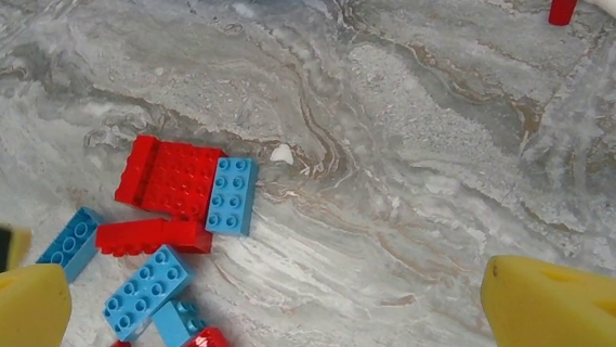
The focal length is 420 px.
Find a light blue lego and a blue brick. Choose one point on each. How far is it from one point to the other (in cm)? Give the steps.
Light blue lego: at (73, 248), depth ≈ 37.5 cm
Blue brick: at (230, 211), depth ≈ 34.7 cm
Offset across the image ≈ 14.8 cm
Depth offset = 37.5 − 34.7 = 2.8 cm
Total distance = √(offset across the image² + depth offset²) = √(14.8² + 2.8²) = 15.1 cm
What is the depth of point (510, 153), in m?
0.319
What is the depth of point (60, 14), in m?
0.563
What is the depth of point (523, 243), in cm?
29.1
